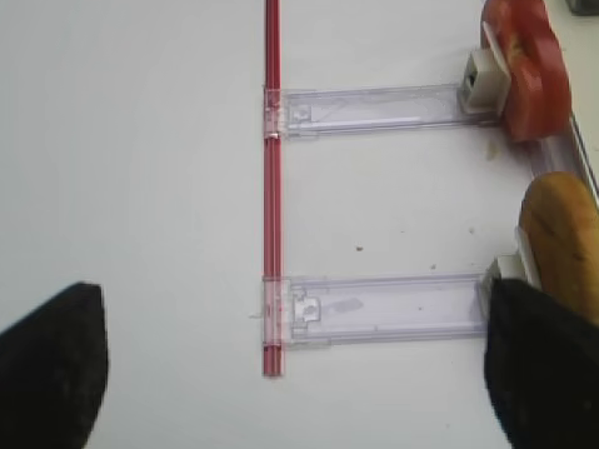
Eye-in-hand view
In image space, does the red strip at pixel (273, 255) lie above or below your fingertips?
above
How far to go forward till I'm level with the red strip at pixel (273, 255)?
220 millimetres
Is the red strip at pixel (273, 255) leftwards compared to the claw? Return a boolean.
true
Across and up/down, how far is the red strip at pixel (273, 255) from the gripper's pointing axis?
left: 10 millimetres, down: 103 millimetres
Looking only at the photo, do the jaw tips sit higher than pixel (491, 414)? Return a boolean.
true
